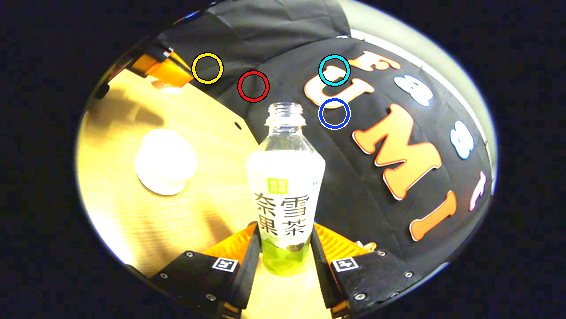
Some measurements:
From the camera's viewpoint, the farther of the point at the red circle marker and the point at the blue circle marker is the point at the red circle marker.
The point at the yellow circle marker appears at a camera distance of 23.2 inches.
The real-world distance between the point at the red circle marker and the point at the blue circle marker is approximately 17.7 inches.
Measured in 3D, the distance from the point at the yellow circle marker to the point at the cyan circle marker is 29.2 inches.
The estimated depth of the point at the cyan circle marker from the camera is 20.5 inches.
